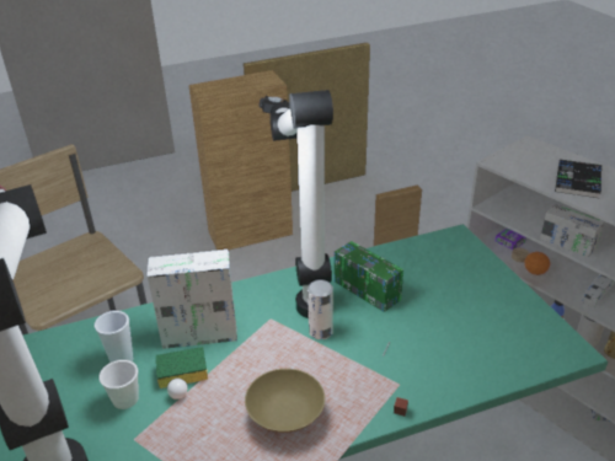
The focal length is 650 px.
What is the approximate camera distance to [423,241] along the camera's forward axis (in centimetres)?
174.8

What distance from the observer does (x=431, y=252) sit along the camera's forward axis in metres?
1.71

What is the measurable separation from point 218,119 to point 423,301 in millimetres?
1637

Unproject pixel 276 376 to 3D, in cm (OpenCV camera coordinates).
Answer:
(-6.4, 29.8, 132.2)

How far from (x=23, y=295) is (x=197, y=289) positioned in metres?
1.26

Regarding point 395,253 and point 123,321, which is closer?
point 123,321

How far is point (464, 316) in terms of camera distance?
150.5cm

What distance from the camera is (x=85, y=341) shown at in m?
1.46

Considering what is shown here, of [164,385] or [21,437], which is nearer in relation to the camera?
[21,437]

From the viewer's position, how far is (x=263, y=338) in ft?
4.78

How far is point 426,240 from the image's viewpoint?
1.75 m

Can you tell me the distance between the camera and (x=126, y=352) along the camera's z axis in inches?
53.91

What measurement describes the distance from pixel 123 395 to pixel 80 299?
1.13m

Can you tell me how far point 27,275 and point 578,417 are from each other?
2098 mm

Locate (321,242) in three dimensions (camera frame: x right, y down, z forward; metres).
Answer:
(0.030, 0.027, 1.406)

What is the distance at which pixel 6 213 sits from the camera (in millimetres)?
1022
